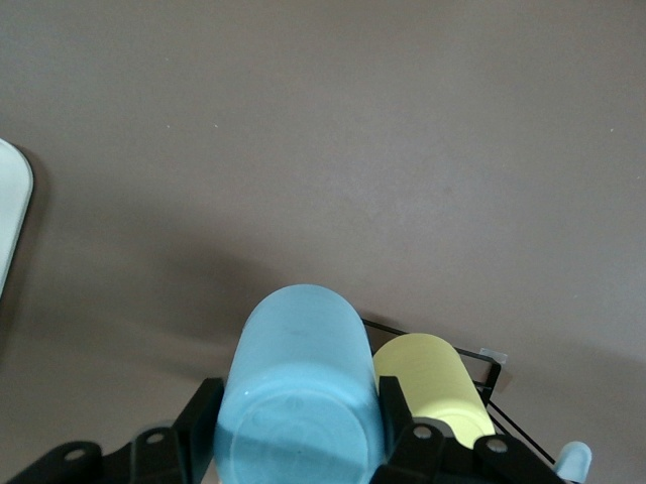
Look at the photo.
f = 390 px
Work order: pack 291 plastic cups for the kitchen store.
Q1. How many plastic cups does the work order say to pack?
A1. The work order says to pack 291 plastic cups.

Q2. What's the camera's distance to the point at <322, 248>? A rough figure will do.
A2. 364 millimeters

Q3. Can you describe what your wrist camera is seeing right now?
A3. A plain grey-brown surface fills most of the view, with a light blue cup and a pale yellow cup near the bottom beside your black gripper. Part of a black wire rack shows behind the cups, and the rounded edge of a white object comes in from the left.

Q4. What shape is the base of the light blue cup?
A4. The base of the light blue cup is round.

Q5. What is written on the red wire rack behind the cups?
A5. The wire rack is black, not red.

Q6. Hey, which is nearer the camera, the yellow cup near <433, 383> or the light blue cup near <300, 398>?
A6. the light blue cup

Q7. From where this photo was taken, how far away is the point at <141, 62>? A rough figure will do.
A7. 327 millimeters

